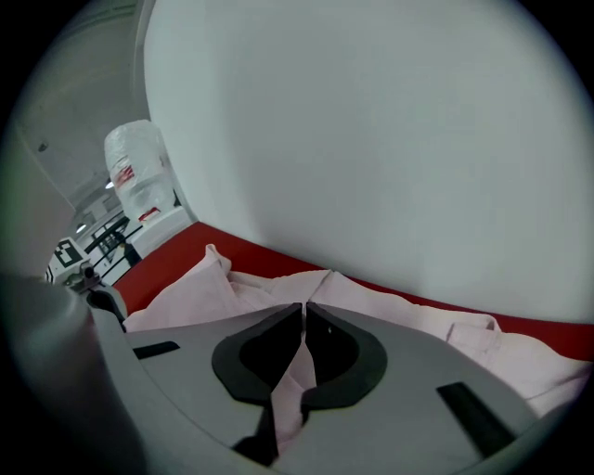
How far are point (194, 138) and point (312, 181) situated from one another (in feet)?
0.938

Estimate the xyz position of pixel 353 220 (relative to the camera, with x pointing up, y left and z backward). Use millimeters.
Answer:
(15, -46, -125)

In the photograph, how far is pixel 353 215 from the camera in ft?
0.401

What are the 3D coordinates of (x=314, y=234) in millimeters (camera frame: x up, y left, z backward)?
(2, -13, -165)

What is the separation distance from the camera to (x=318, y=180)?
123mm

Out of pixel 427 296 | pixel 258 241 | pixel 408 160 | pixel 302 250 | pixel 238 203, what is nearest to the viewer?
pixel 408 160

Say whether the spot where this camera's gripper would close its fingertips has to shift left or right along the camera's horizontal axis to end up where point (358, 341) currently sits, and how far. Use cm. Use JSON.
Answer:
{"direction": "right", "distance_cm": 3.6}

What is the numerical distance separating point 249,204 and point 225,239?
170 mm

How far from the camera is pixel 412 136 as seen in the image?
6.3 centimetres

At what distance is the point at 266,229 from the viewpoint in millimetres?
224

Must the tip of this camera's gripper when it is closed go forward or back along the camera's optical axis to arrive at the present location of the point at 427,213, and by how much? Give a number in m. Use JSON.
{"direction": "back", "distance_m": 0.024}

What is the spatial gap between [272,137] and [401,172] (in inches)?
4.76

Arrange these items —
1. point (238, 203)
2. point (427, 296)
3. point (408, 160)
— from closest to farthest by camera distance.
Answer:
point (408, 160)
point (427, 296)
point (238, 203)

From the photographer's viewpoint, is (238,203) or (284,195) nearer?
(284,195)

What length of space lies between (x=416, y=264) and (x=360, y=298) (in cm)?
6.4

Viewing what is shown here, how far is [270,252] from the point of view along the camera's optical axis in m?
0.248

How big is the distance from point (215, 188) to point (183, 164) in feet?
0.735

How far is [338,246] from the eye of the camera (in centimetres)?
15.3

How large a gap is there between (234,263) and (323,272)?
17.3 centimetres

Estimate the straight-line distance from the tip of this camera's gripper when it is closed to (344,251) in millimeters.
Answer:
78

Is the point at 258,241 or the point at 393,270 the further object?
the point at 258,241

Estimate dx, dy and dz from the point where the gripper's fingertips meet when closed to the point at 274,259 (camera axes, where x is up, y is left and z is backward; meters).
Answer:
(0.014, 0.041, -0.126)

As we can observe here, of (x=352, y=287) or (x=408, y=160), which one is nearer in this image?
(x=408, y=160)

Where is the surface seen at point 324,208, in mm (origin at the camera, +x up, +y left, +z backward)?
(28, -21, -137)

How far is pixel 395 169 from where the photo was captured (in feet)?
0.267

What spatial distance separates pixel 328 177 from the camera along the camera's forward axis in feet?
0.381

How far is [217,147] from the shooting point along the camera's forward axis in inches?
7.14
